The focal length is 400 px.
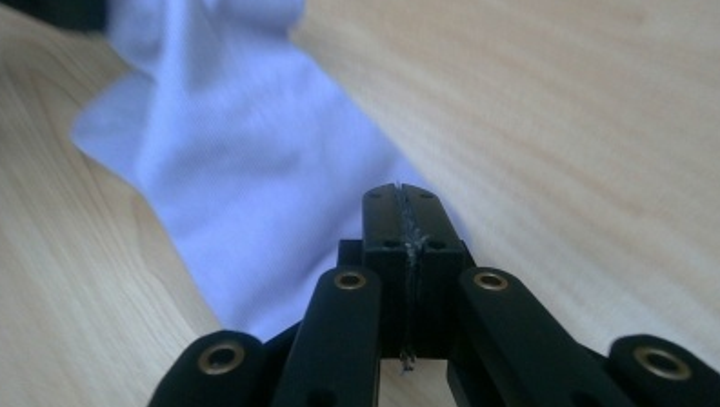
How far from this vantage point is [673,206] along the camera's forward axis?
144 mm

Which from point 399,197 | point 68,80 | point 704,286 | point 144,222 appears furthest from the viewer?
point 68,80

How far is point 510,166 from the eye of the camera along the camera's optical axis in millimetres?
156

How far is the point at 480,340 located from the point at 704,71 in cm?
18.6

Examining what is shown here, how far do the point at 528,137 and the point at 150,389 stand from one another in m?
0.17

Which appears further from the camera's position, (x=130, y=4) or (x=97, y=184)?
(x=97, y=184)

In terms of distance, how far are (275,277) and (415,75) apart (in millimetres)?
112

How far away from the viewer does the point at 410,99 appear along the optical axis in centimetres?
17.4

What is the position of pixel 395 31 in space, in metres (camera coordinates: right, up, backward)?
(0.018, 0.085, -0.194)

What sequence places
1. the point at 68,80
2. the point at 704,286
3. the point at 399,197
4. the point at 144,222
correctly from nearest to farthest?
the point at 399,197, the point at 704,286, the point at 144,222, the point at 68,80

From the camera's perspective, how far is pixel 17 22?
220 millimetres

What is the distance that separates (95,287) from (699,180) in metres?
0.23

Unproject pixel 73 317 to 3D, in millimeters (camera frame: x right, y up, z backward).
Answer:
(-103, -41, -141)

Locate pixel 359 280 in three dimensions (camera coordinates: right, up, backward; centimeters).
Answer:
(0.0, -1.4, -7.3)

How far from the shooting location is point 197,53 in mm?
148

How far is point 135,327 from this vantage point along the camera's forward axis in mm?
138

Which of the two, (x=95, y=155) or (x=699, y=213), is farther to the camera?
(x=95, y=155)

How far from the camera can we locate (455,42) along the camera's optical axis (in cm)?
18.8

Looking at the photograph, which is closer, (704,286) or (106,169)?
(704,286)

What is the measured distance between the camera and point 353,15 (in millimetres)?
201

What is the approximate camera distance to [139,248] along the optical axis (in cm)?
15.2

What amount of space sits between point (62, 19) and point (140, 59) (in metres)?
0.03

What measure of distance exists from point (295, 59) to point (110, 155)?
9.1 centimetres
